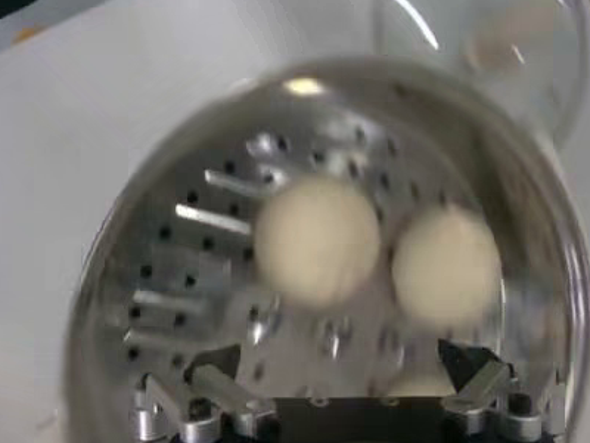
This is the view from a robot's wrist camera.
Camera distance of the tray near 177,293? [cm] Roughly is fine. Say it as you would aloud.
Twenty-eight centimetres.
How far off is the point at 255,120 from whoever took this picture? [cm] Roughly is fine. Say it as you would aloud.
Twenty-nine centimetres.
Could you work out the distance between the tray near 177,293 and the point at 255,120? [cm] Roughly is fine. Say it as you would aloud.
Eleven centimetres.
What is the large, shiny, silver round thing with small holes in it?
A metal steamer or strainer
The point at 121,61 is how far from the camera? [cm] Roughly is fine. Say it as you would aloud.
Forty-one centimetres.
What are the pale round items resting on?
A perforated metal surface
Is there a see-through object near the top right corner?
Yes, a clear, rounded object is partly visible there.
